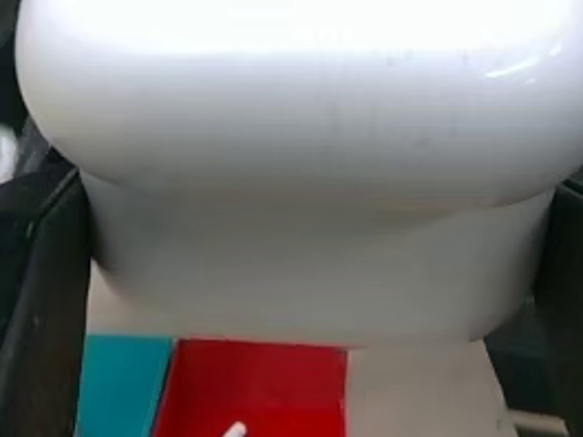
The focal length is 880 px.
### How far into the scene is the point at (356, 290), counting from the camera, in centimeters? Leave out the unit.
9.6

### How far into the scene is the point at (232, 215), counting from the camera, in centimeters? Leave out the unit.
9.0

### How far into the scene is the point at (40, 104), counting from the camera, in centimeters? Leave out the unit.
7.7

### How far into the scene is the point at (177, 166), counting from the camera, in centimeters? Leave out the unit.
7.8

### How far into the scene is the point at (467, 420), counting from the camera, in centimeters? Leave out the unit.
36.7

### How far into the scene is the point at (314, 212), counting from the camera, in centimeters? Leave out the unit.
9.0

